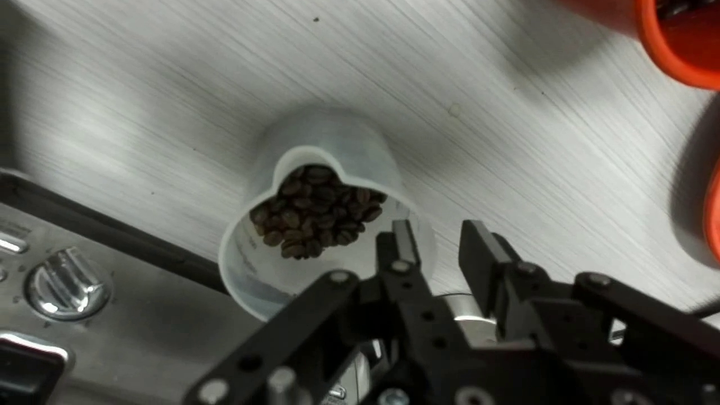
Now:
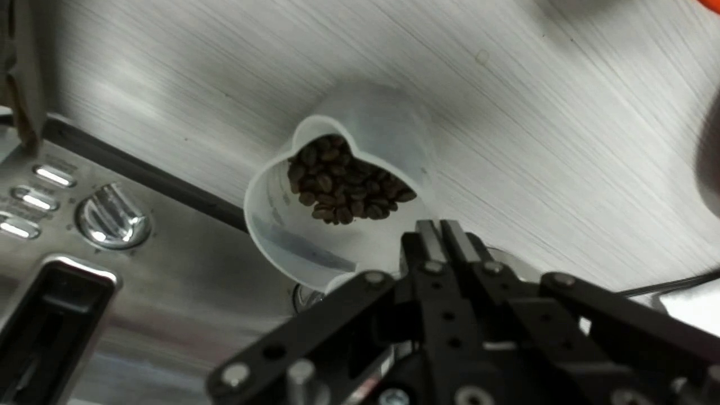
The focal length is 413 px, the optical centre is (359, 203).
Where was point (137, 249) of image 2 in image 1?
[92, 319]
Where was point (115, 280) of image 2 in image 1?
[66, 356]
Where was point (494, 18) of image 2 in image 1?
[464, 73]
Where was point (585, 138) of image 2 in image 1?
[561, 185]
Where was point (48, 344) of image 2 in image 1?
out of view
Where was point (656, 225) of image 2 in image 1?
[636, 268]
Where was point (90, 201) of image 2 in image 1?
[42, 268]
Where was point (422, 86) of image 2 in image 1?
[395, 138]
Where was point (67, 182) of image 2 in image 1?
[18, 248]
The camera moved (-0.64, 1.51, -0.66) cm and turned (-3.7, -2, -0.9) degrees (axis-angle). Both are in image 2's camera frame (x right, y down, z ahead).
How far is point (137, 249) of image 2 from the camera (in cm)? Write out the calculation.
Match in image 1: (92, 319)
Lens distortion: small
With the camera's turn undone = (92, 319) rotated by (3.7, 2, 0.9) degrees = (114, 285)
Shift in y = 285 − 249 = 36 px
Pixels from centre = 285 − 203 = 82 px
Depth = (focal length × move down − pixels from centre × move ahead) / shift = (413 × 1.51 − 82 × (-0.66)) / 36 = (623.63 − (-54.12)) / 36 = 677.75 / 36 = 18.8 cm
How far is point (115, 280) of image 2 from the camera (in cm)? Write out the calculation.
Match in image 1: (66, 356)
Lens distortion: small
With the camera's turn undone = (66, 356) rotated by (3.7, 2, 0.9) degrees = (91, 319)
Shift in y = 319 − 280 = 39 px
Pixels from centre = 319 − 203 = 116 px
Depth = (focal length × move down − pixels from centre × move ahead) / shift = (413 × 1.51 − 116 × (-0.66)) / 39 = (623.63 − (-76.56)) / 39 = 700.19 / 39 = 18.0 cm
